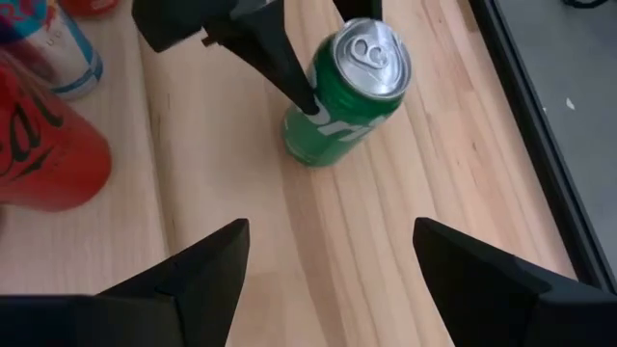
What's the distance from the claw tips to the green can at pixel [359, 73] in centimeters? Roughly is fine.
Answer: 11
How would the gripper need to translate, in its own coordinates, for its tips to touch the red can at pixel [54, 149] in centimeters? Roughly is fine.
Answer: left: 14, up: 1 and forward: 6
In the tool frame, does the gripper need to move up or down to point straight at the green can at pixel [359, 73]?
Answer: up
